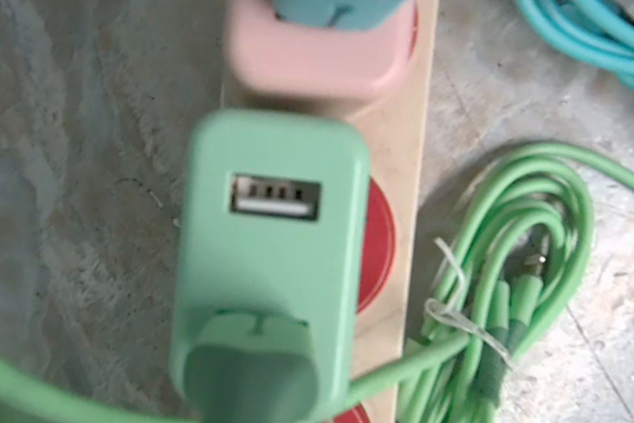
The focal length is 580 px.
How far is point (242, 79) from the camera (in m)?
0.09
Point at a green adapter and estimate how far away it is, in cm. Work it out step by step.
Location: (277, 169)
Opposite edges: (175, 305), (353, 322)
Size in the image = sqrt((353 - 175)**2 + (322 - 305)**2) = 179 px
True size ~ 2.6 cm
Distance from the camera = focal length * true size / size in the image = 580 * 2.6 / 179 = 8.4 cm
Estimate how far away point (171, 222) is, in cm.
16.4
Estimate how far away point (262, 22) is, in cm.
8.9
